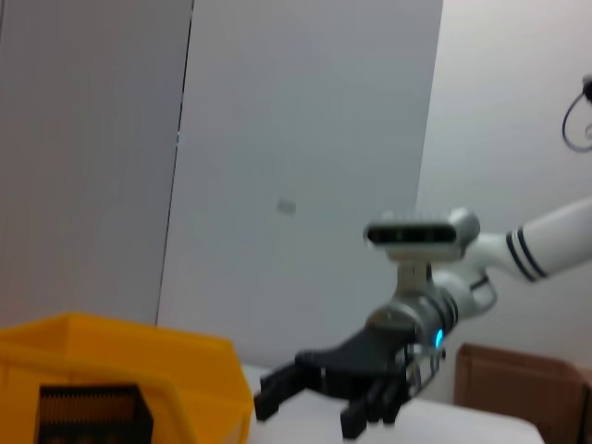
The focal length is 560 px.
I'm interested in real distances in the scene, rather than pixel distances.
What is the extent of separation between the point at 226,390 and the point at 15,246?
0.275 meters

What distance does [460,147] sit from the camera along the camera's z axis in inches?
105.56

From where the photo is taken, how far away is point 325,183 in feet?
2.951

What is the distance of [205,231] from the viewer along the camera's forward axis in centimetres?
94.0

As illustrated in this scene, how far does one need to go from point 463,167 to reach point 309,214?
1967 millimetres

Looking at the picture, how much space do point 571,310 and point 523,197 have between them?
1.925ft

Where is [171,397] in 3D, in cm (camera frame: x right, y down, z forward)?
(-9.0, 13.3, 43.5)

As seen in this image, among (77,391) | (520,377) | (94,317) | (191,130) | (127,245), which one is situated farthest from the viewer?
(520,377)

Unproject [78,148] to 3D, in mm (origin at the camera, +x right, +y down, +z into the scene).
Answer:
(-259, -94, 695)

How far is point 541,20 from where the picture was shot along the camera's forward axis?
2563mm

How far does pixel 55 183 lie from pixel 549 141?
2463 mm

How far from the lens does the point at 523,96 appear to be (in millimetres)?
2615

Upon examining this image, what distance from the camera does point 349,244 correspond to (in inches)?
35.16

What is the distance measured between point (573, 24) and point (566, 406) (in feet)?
5.472

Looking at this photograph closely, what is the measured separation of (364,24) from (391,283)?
1.335ft

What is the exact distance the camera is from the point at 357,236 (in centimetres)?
89.0

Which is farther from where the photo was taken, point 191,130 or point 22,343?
point 191,130

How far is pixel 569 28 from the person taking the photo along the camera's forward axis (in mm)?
2539

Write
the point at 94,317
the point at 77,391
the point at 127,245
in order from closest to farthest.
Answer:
the point at 77,391 → the point at 94,317 → the point at 127,245

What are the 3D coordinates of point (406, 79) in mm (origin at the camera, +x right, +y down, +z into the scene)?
(181, -226, 875)

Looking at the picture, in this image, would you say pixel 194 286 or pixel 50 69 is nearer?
pixel 50 69

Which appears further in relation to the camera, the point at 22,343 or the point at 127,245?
the point at 127,245

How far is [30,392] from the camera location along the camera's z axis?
1.546ft
